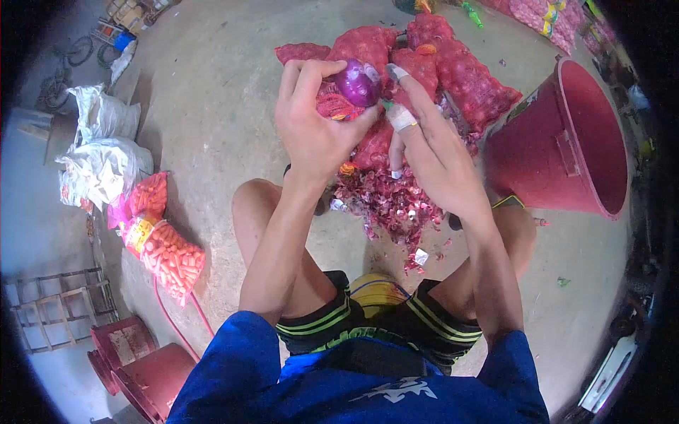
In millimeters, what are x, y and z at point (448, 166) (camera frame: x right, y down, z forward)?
(109, -43, 179)

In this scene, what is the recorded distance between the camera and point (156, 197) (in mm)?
850

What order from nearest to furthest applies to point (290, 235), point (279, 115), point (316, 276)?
1. point (279, 115)
2. point (290, 235)
3. point (316, 276)

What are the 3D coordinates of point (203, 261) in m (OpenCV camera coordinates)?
(-0.623, 0.239, 0.916)

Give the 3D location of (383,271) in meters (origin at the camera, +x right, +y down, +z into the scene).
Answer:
(0.196, 0.224, 0.797)

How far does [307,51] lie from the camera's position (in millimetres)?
689

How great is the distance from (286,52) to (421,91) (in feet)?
2.557

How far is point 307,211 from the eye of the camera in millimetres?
264

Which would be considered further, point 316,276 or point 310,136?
point 316,276

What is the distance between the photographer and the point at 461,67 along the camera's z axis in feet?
1.901

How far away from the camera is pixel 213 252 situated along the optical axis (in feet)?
3.066

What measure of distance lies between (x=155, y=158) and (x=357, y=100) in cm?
141.1

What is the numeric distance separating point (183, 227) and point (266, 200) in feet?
3.038

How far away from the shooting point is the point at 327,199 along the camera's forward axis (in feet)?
2.700

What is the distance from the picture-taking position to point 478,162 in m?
0.738

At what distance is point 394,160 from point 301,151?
106 mm

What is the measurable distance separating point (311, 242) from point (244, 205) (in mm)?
531

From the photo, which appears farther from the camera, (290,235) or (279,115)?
(290,235)

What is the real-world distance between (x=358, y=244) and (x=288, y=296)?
1.744 feet

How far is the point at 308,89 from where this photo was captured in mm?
171

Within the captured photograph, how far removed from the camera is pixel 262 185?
366 mm

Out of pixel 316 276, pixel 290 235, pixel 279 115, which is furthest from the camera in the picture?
pixel 316 276
